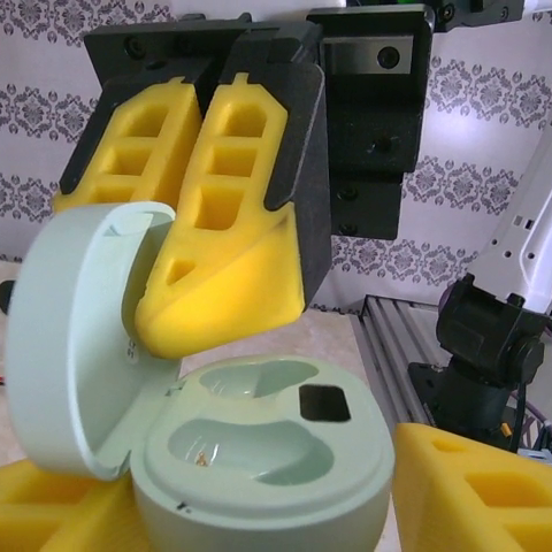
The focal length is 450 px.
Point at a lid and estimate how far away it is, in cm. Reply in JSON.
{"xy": [81, 334], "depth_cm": 5.3}
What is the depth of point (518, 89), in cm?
64.6
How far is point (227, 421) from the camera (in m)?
0.070
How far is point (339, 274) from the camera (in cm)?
74.3
